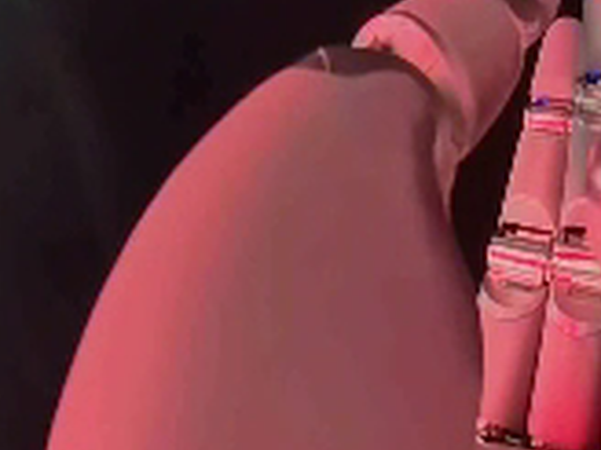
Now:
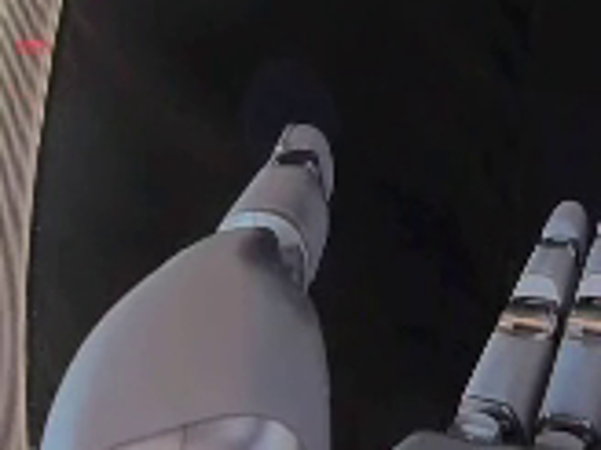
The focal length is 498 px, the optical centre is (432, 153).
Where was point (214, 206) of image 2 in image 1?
[67, 168]
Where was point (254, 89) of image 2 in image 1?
[138, 62]
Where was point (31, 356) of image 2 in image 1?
out of view
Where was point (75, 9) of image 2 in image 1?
out of view
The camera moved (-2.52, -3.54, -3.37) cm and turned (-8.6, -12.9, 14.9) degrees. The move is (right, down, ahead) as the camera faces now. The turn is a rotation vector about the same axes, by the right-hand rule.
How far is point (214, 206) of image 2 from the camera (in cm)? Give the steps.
In image 1: (67, 168)
Lens distortion: too large to triangulate
Depth by eye ≈ 79.4 cm
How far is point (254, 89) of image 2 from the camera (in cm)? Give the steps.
In image 1: (138, 62)
Lens distortion: too large to triangulate
Depth by eye ≈ 76.8 cm
